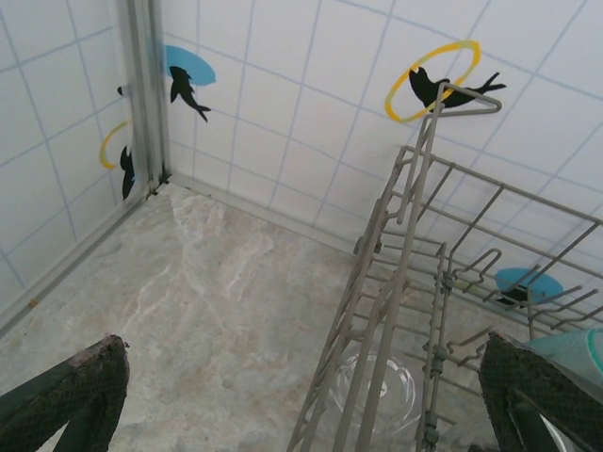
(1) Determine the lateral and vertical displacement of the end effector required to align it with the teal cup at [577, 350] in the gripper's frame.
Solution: Right 23 cm, down 16 cm.
